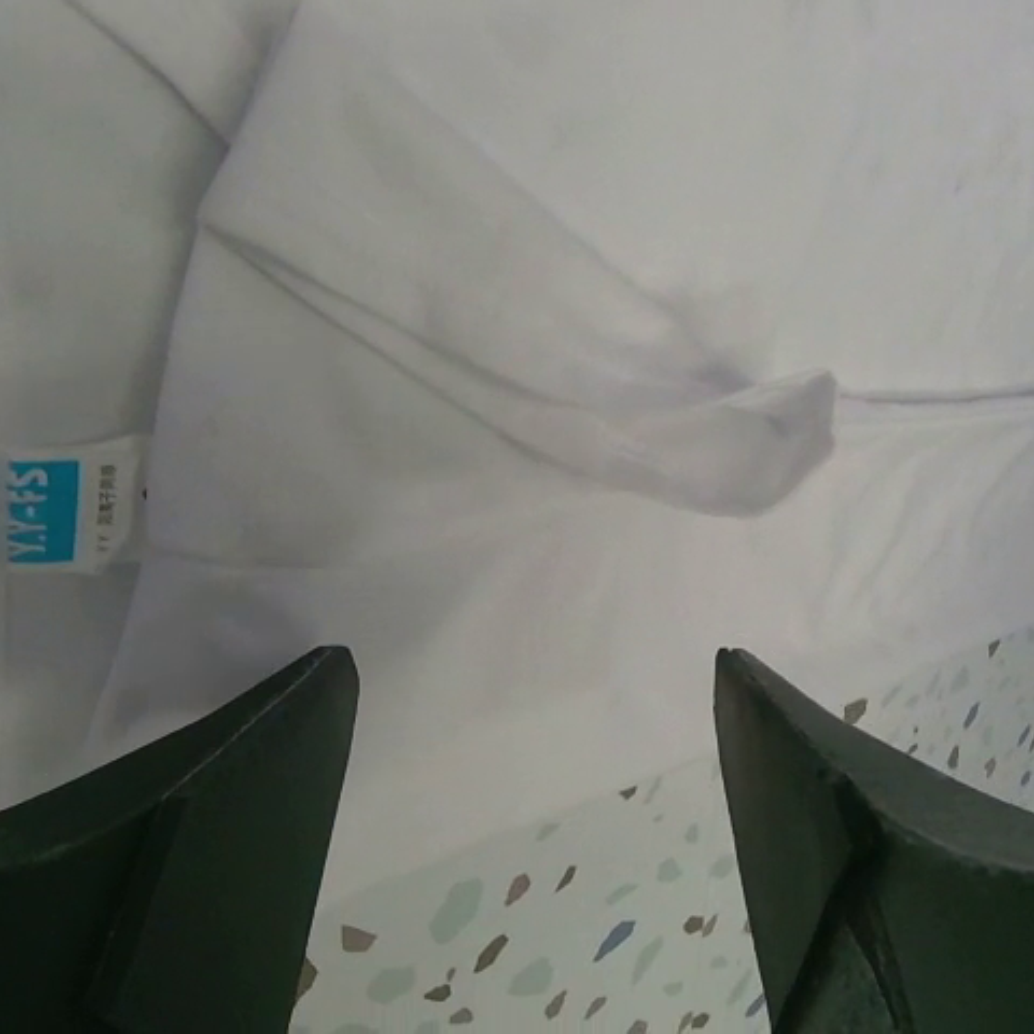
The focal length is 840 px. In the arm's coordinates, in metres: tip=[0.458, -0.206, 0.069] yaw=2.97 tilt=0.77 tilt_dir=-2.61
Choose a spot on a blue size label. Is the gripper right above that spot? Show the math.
Blue size label: at (44, 485)
Going straight down, the gripper lands at: (387, 556)
Offset right in the picture ≈ -0.063 m
Offset up in the picture ≈ 0.030 m
Picture right, in the arm's axes = (cos(yaw), sin(yaw)) = (cos(2.97), sin(2.97)) = (-0.985, 0.171)
Picture up, in the arm's axes = (-sin(yaw), cos(yaw)) = (-0.171, -0.985)
Move = offset right × picture right + offset up × picture up = -0.063 × (-0.985, 0.171) + 0.030 × (-0.171, -0.985) = (0.057, -0.040) m
Goal = tip + move = (0.458, -0.206) + (0.057, -0.040) = (0.515, -0.246) m
Length of the move = √(0.057² + (-0.040)²) = 0.070 m
Lined up (within 0.02 m)? 0.070 ≥ 0.02, so no
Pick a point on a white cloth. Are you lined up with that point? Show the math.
White cloth: at (44, 171)
Going straight down, the gripper lands at: (387, 556)
Offset right in the picture ≈ -0.053 m
Offset up in the picture ≈ 0.080 m
Picture right, in the arm's axes = (cos(yaw), sin(yaw)) = (cos(2.97), sin(2.97)) = (-0.985, 0.171)
Picture up, in the arm's axes = (-sin(yaw), cos(yaw)) = (-0.171, -0.985)
Move = offset right × picture right + offset up × picture up = -0.053 × (-0.985, 0.171) + 0.080 × (-0.171, -0.985) = (0.039, -0.088) m
Goal = tip + move = (0.458, -0.206) + (0.039, -0.088) = (0.497, -0.294) m
Length of the move = √(0.039² + (-0.088)²) = 0.096 m
Lined up (within 0.02 m)? 0.096 ≥ 0.02, so no
